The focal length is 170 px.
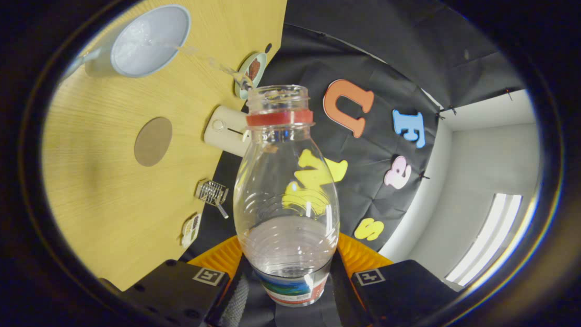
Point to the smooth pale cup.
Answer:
(150, 41)

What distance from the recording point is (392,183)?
1.033 metres

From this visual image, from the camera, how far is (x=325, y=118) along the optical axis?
0.851 metres

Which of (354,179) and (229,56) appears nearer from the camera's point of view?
(229,56)

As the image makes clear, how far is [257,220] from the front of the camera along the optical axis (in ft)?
0.276

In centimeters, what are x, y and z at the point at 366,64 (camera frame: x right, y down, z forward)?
(49.3, -73.7, 85.0)

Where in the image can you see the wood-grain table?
[103,200]

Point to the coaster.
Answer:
(153, 141)

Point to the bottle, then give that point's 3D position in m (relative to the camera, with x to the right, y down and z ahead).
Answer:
[285,195], at (-0.002, 0.018, 0.081)

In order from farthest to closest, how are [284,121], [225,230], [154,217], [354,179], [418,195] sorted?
[418,195]
[354,179]
[225,230]
[154,217]
[284,121]

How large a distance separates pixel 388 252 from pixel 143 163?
179.4 cm

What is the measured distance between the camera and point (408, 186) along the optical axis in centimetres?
107.6

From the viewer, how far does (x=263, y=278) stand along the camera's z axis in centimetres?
9.3

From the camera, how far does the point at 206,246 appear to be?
80.2 cm

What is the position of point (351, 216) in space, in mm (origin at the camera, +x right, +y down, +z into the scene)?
(384, 381, 982)

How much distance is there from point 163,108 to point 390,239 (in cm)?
168.4

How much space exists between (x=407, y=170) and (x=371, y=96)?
2.191 ft

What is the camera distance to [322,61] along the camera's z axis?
2.625ft

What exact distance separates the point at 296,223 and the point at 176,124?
15.15 inches

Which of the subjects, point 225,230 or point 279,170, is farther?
point 225,230

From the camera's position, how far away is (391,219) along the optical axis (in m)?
1.075
